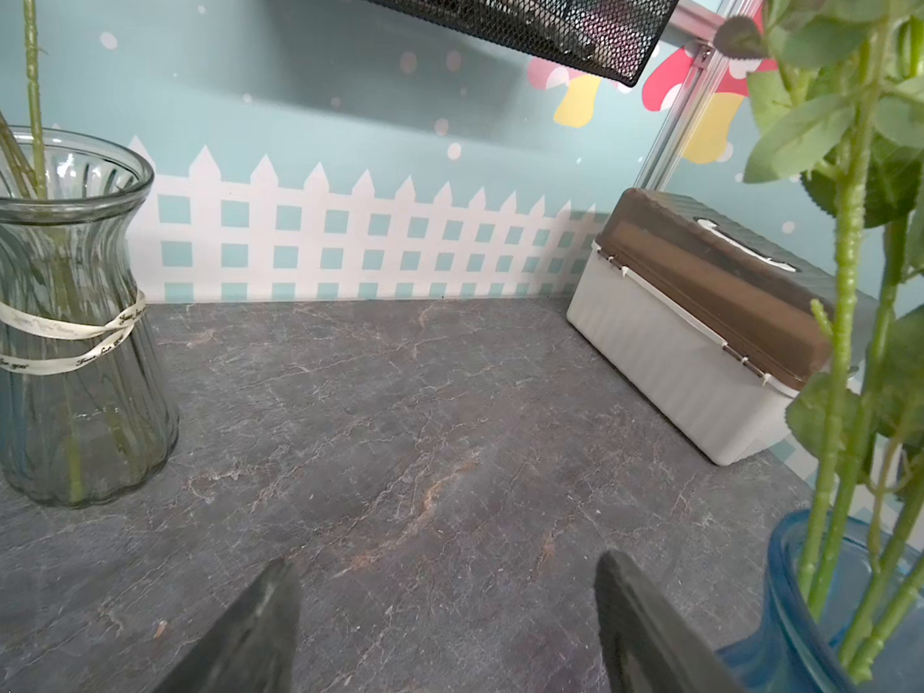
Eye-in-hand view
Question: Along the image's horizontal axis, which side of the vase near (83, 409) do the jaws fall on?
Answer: right

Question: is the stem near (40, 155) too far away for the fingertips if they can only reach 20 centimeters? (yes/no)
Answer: Yes.

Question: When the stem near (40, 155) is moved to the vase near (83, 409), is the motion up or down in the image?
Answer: down

